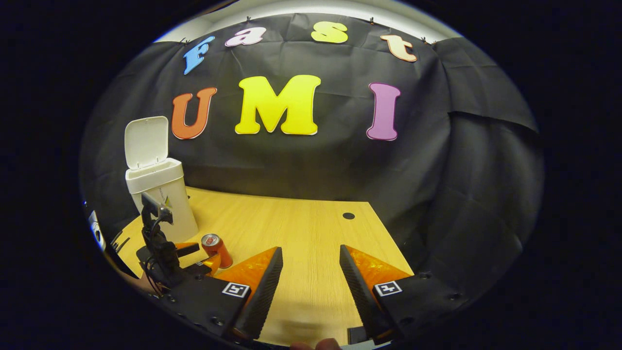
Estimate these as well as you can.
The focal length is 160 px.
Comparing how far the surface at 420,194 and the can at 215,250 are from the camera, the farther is the surface at 420,194.
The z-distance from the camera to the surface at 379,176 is 70.2 cm.
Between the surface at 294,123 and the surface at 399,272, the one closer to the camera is the surface at 399,272.
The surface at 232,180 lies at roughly 69.6 cm from the camera.
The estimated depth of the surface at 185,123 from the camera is 55.0 cm.
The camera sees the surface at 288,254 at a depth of 41.7 cm.
